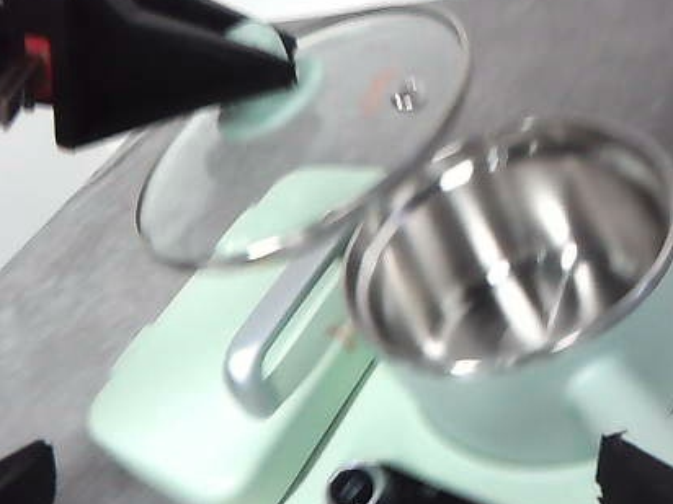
Query: By how much, and which way, is the lid off to the side of the gripper, in mm? A rough figure will do. Answer in a sentence.
Result: The side-to-side move that centers the gripper on the lid is 2mm right.
Query: My hand camera: how far up or down to the lid from my aim, in mm? A rough figure will do. Answer in a sentence.
Result: In the wrist camera image, the vertical offset of the lid from the gripper's pointing line is 27mm up.
Query: How far must I push the gripper forward so the fingertips line up with the lid, in mm? A rough figure will do. Answer in a sentence.
Result: The fingertips would draw level with the lid after a forward move of 183mm.
